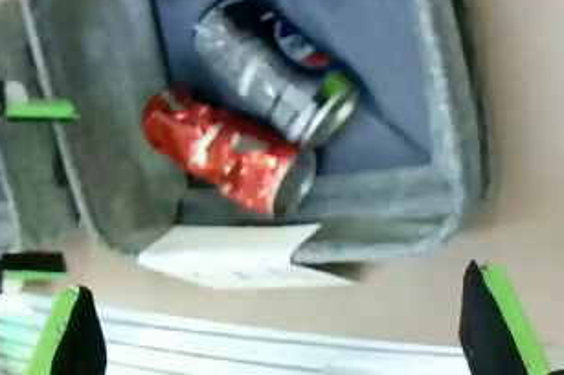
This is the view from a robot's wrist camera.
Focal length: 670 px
To bring the grey basket at 87,6 to the middle of the view, should the viewport pan left or right?
Left.

If the picture loses rows of pixels from its bottom, does the red can at 223,147 outlast the black can at 283,78?
No.

